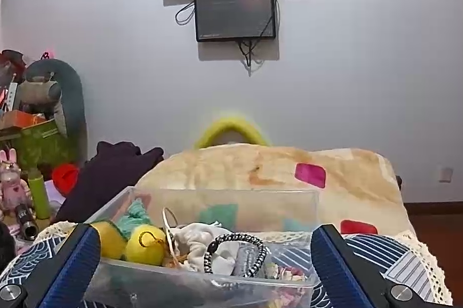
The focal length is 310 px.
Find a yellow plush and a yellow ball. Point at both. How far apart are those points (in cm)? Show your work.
Yellow plush: pixel (113, 244), depth ~ 27.1 cm
Yellow ball: pixel (146, 246), depth ~ 27.3 cm
Difference across the image ~ 3.2 cm
Depth difference = 27.3 - 27.1 = 0.2 cm
Total distance = sqrt(difference across the image**2 + depth difference**2) = sqrt(3.2**2 + 0.2**2) = 3.2 cm
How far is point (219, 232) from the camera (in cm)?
30.9
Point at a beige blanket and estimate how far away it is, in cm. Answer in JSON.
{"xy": [358, 180], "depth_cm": 74.4}
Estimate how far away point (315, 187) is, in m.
0.726
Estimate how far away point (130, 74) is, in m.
1.698
